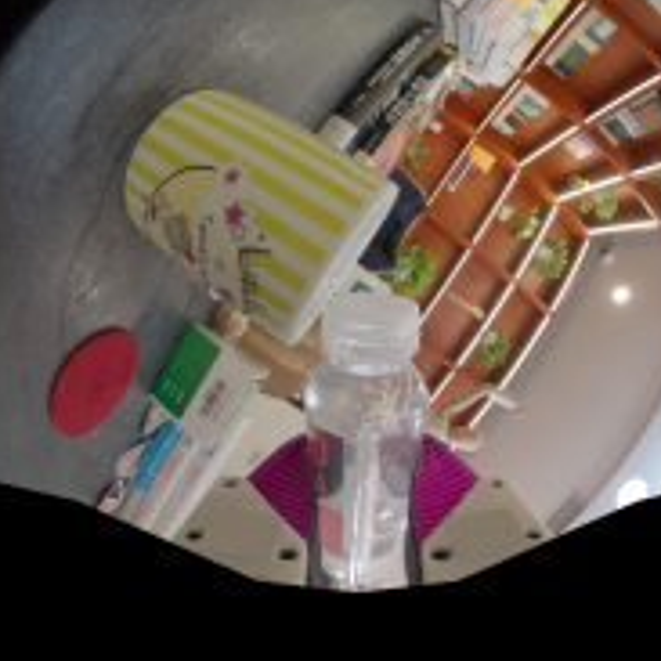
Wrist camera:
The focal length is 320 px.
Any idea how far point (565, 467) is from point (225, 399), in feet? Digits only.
6.4
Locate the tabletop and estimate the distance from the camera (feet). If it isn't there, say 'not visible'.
(142, 294), 0.5 feet
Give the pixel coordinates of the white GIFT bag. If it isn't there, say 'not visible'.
not visible
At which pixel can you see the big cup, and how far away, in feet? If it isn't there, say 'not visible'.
(251, 218), 0.3 feet
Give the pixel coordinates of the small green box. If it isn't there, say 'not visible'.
(193, 370)
